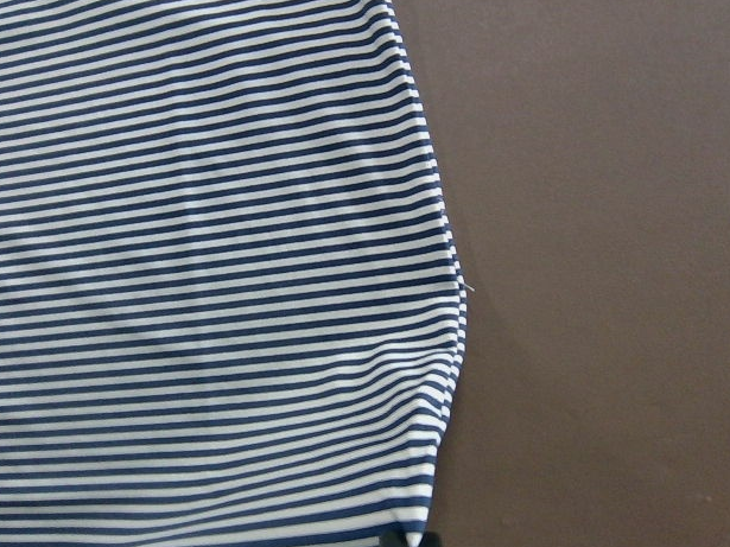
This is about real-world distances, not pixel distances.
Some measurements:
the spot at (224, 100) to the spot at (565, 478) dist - 21.7 centimetres
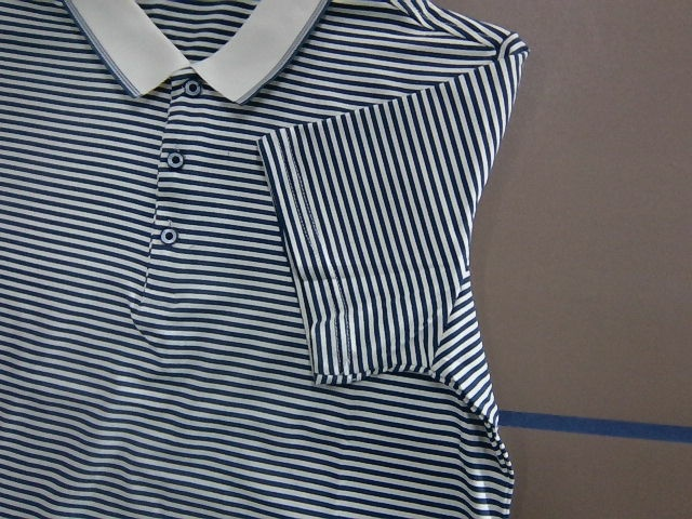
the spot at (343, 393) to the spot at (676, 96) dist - 27.7 centimetres
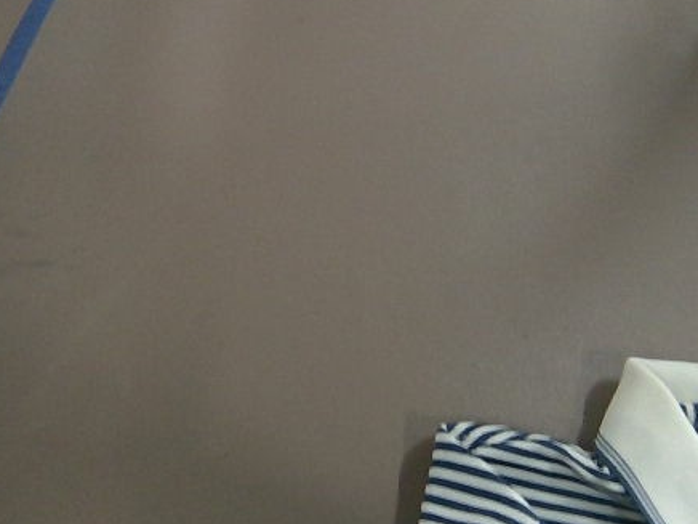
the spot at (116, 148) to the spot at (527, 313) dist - 18.8 centimetres
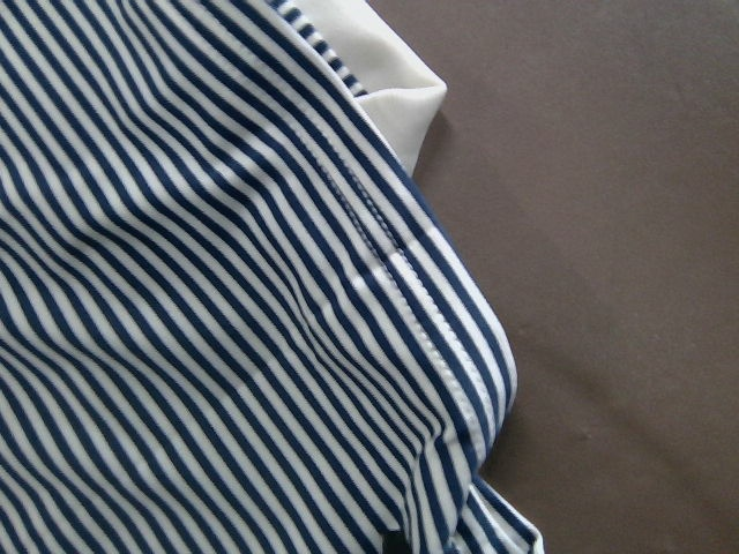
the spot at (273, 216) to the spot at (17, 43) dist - 10.4 centimetres
